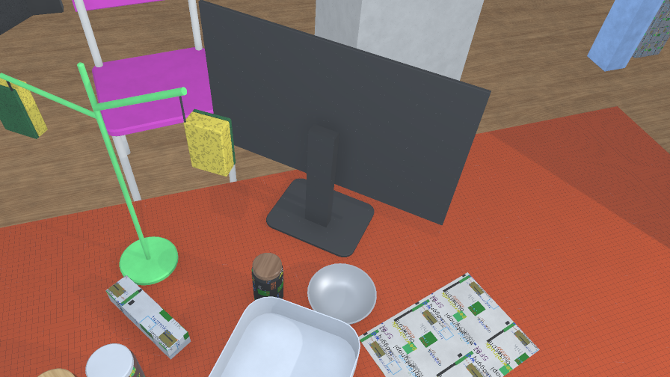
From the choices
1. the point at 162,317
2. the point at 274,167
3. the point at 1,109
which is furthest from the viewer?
the point at 274,167

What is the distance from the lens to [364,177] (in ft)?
3.428

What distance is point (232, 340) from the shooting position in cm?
93.2

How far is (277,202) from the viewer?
1.213 m

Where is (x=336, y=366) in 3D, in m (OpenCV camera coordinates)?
(0.004, 0.336, 0.959)

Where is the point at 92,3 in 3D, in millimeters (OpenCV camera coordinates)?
(-843, -643, 1769)

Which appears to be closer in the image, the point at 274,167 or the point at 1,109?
the point at 1,109

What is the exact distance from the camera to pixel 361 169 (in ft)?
3.388

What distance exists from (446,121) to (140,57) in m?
1.525

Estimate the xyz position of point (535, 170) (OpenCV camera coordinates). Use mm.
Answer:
(536, -49, 1364)

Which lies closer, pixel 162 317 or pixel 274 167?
pixel 162 317

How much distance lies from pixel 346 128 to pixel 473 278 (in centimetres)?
44.5

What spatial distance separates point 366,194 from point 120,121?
41.69 inches

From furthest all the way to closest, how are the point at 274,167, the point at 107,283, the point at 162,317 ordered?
the point at 274,167
the point at 107,283
the point at 162,317

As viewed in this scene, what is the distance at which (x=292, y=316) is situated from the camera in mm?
1010

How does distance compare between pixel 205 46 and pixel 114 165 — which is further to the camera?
pixel 205 46

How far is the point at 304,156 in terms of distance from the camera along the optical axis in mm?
1081

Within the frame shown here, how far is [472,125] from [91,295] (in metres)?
0.808

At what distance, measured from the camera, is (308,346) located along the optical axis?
982 millimetres

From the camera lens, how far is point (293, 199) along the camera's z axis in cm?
122.3

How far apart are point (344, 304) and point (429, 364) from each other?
204 millimetres

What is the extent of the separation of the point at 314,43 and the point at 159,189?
4.834ft

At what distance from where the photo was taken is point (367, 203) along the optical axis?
4.083ft
